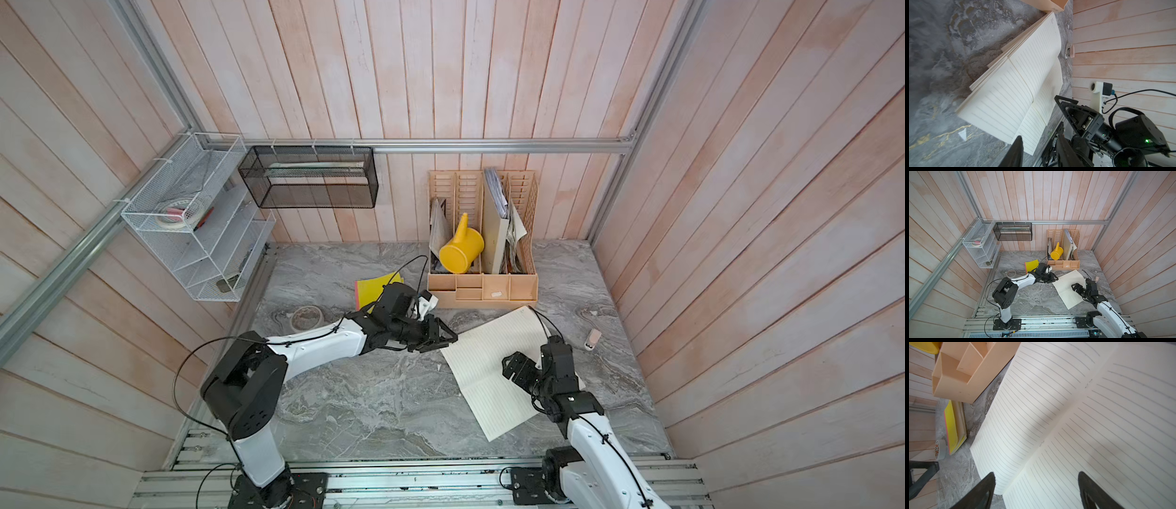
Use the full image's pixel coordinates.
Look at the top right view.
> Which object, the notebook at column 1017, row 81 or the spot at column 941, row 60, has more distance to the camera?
The notebook at column 1017, row 81.
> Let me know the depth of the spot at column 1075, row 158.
About 6.4 cm.
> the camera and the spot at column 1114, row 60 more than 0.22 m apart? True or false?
True.
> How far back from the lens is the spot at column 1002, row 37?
About 17.1 cm.
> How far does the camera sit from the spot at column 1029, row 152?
About 27.2 cm.
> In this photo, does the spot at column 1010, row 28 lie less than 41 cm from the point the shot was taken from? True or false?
True.
